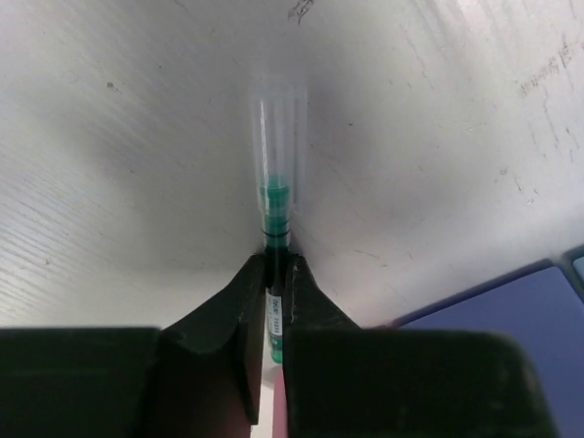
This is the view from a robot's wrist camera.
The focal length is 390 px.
<question>Find which of pixel column 120, row 241 and pixel column 579, row 137 lies farther from the camera. Reply in plain English.</question>
<answer>Out of pixel column 120, row 241 and pixel column 579, row 137, the one further from the camera is pixel column 120, row 241.</answer>
<question>Can you tell how far pixel column 173, row 293 is from the camera? Reply in plain English.</question>
<answer>The distance between the camera and pixel column 173, row 293 comes out to 163 mm.</answer>
<question>What's the spatial distance between pixel column 246, row 406 and pixel column 173, row 293? Reply in plain English.</question>
<answer>The Euclidean distance from pixel column 246, row 406 to pixel column 173, row 293 measures 89 mm.</answer>
<question>how far away is pixel column 261, row 259 from the camera in this shot
Reply in plain English.</question>
<answer>The z-distance from the camera to pixel column 261, row 259 is 134 mm.</answer>
<question>Could you estimate how far pixel column 246, row 406 is from the camera? Reply in plain English.</question>
<answer>As far as I can tell, pixel column 246, row 406 is 83 mm from the camera.</answer>
<question>Is the distance from the camera to pixel column 157, row 157 greater than the distance to pixel column 506, row 325?</question>
<answer>No.</answer>
